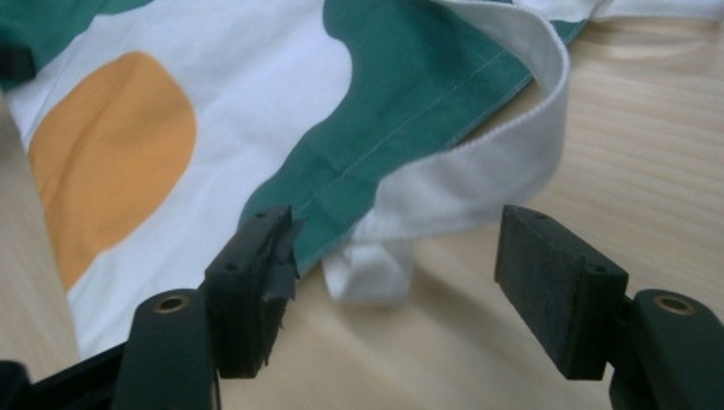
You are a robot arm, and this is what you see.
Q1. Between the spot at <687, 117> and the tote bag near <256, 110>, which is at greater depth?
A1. the tote bag near <256, 110>

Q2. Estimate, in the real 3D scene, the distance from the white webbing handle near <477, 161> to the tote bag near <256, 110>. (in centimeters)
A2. Around 16.9 centimeters.

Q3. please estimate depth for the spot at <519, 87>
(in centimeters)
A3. Its depth is about 18.4 centimeters.

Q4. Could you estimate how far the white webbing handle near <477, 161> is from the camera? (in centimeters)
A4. Roughly 10.1 centimeters.

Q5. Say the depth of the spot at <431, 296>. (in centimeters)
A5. I'd say 14.5 centimeters.

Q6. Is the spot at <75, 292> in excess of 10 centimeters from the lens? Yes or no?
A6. Yes.

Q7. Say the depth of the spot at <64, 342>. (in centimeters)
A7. Its depth is about 18.4 centimeters.

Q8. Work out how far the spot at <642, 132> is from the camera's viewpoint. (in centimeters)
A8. I'd say 16.1 centimeters.

